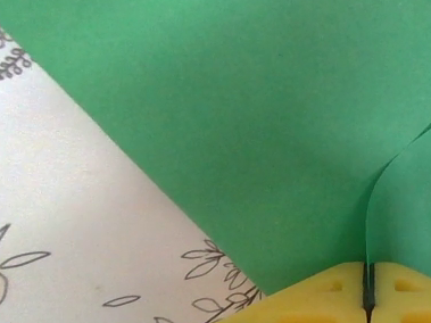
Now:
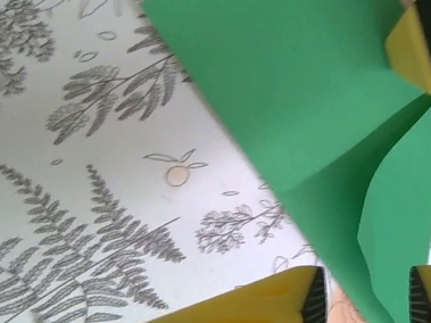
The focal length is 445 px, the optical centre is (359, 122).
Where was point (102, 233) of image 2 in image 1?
out of view
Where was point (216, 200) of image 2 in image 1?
[91, 322]
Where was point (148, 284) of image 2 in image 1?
out of view
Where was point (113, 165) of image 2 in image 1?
out of view
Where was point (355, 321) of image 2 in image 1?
out of view
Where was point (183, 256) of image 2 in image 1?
out of view
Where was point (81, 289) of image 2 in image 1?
out of view
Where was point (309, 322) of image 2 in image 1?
on the gripper
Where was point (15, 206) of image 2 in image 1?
out of view
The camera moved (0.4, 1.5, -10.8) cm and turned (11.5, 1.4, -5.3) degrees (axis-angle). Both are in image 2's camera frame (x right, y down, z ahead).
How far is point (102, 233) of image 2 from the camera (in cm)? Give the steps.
Same point in image 1: out of view, so can't triangulate
Depth ~ 16.3 cm
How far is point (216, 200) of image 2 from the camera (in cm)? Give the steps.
Same point in image 1: (91, 322)
Lens distortion: small
Without the rotation = (91, 322) rotated by (-11.5, -1.4, 5.3) degrees = (19, 415)
Disparity in y = 415 - 200 = 215 px
Pixels from centre = 415 - 122 = 293 px
Depth = (focal length * move down - pixels from centre * move ahead) / disparity = (445 * 1.5 - 293 * (-10.8)) / 215 = (667.5 - (-3164.4)) / 215 = 3831.9 / 215 = 17.8 cm
